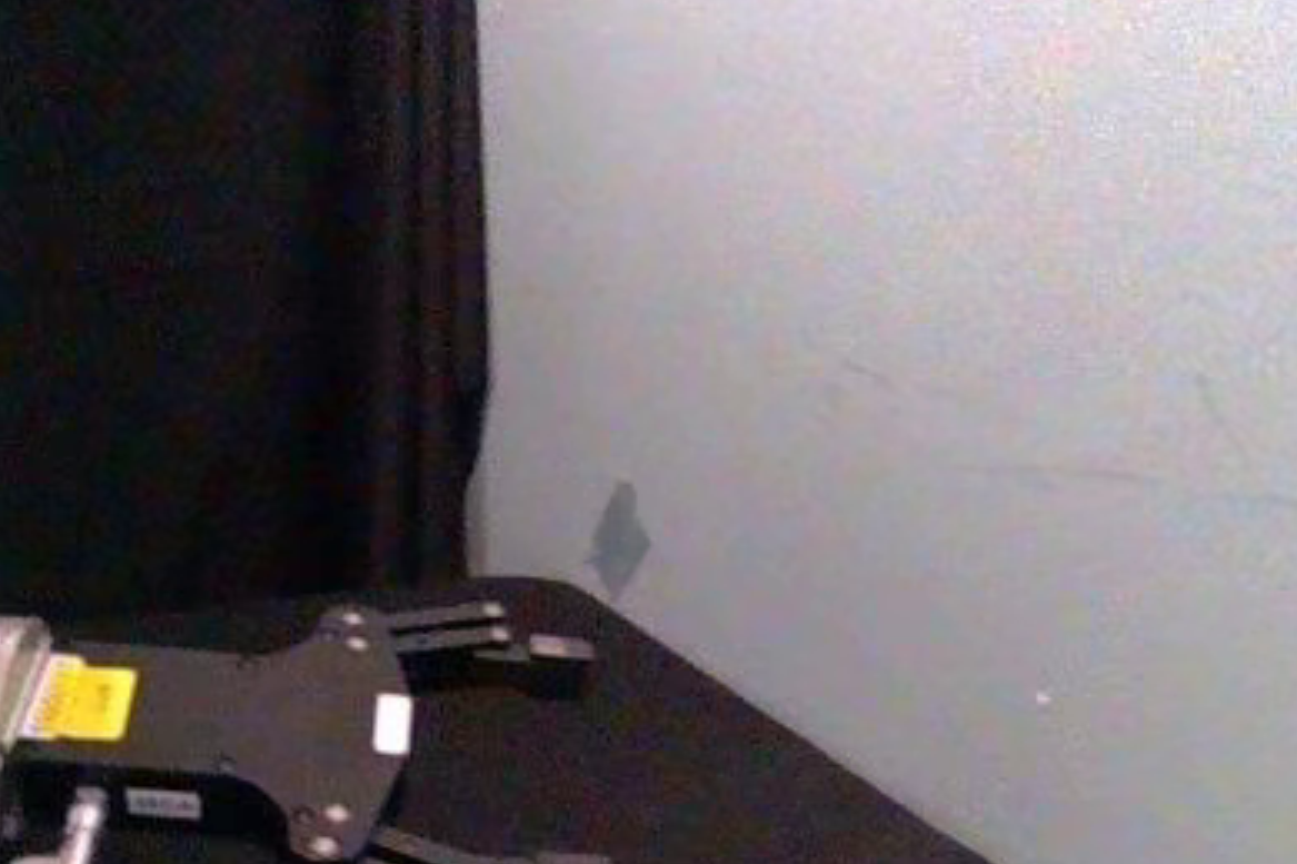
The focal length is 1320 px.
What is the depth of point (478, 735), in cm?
65.1
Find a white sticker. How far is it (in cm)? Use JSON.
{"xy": [395, 712], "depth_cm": 34.1}
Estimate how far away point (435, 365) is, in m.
0.960
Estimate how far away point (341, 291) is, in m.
0.971
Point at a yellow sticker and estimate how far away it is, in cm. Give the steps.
Location: (85, 702)
Opposite edges: (38, 693), (129, 713)
Size in the image = sqrt((129 - 38)^2 + (713 - 693)^2) = 93 px
Physical size: about 2.4 cm
Depth = focal length * physical size / size in the image = 1320 * 2.4 / 93 = 34.1 cm
